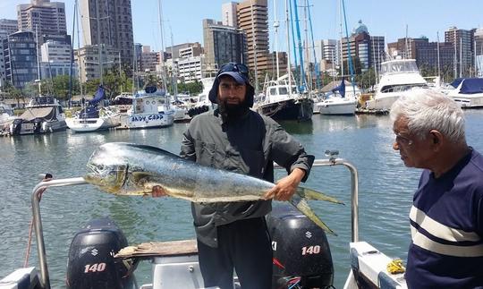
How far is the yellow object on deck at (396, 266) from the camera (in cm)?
311.1
